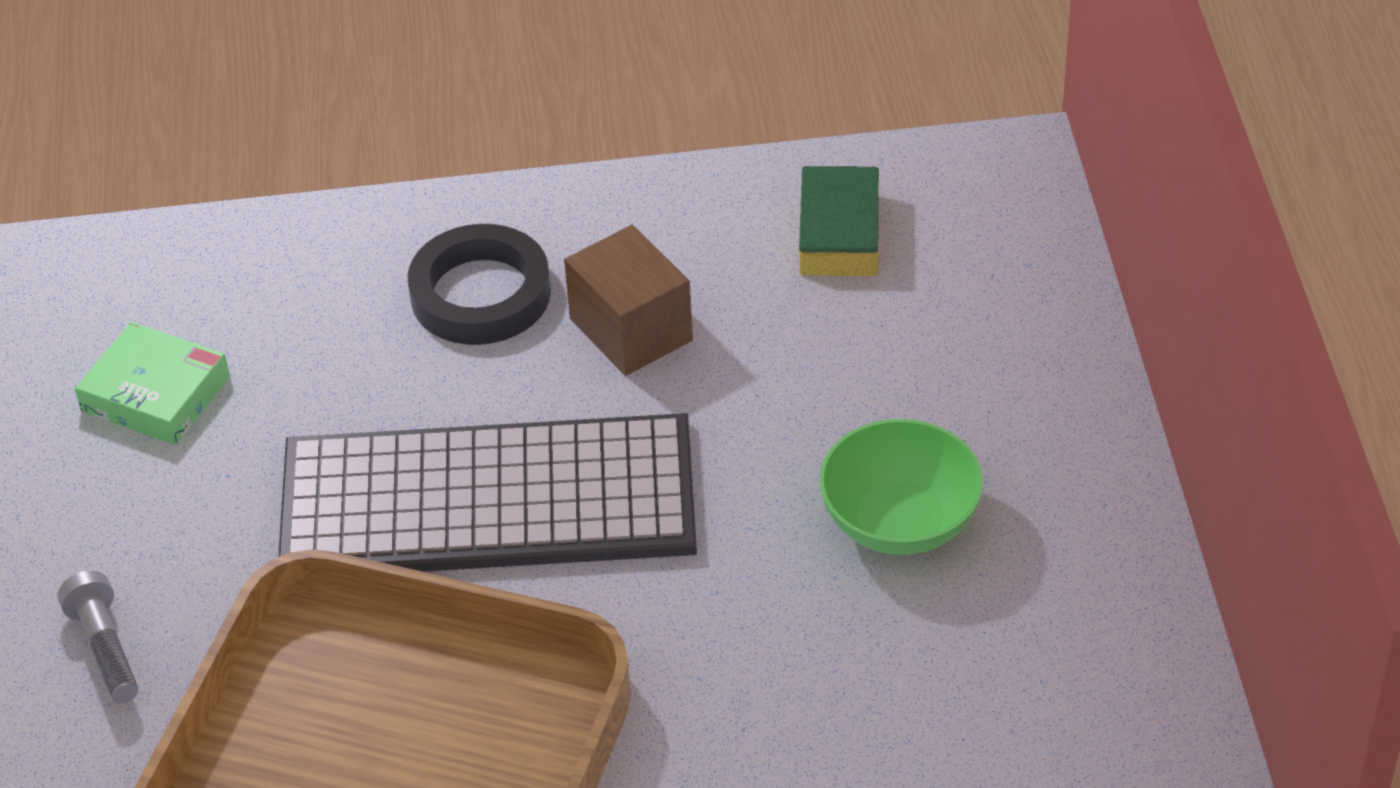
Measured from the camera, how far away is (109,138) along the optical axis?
3303mm

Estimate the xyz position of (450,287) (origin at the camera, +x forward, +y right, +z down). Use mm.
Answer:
(2268, -197, -84)

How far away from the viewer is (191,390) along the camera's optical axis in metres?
2.165

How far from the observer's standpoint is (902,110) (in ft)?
10.789

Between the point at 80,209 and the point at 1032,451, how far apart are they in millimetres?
1464

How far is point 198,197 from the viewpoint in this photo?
3231 mm

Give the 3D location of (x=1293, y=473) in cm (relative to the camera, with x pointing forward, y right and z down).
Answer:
(177.9, 36.7, 4.9)

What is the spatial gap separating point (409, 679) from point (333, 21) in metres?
1.585

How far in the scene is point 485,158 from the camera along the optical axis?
128.27 inches

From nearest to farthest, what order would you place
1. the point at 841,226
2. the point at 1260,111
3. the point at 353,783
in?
the point at 353,783 < the point at 841,226 < the point at 1260,111

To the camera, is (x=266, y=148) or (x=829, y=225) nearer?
(x=829, y=225)

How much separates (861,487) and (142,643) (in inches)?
20.78

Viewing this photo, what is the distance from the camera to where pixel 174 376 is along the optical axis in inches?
85.63

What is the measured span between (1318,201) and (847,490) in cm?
124.6

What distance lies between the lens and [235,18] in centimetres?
344.2

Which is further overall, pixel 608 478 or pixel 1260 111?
pixel 1260 111

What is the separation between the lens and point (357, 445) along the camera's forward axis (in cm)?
213.4
